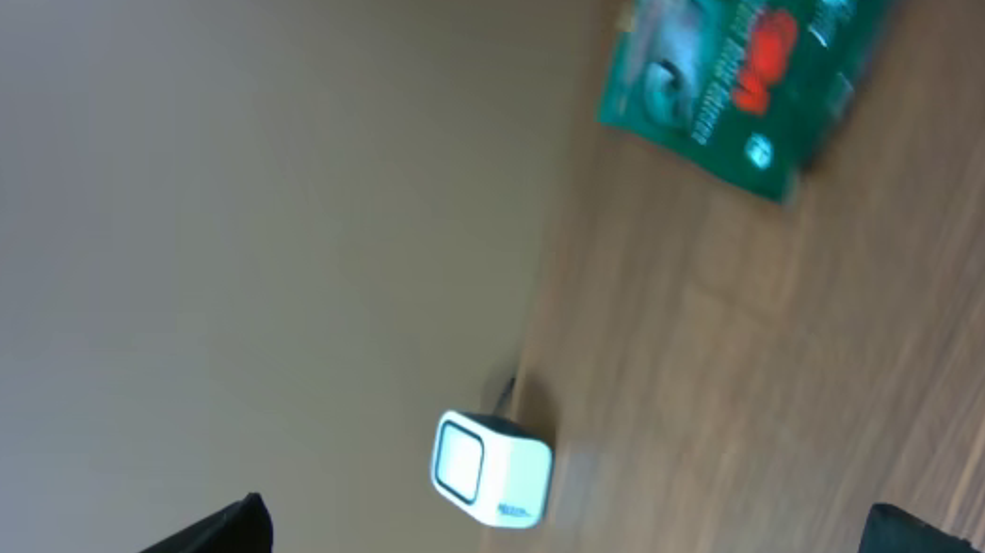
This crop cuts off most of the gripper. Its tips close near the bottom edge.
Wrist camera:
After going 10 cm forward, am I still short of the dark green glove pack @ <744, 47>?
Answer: yes
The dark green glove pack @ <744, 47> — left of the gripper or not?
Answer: no
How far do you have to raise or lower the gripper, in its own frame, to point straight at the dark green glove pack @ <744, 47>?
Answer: up: 6.2 cm
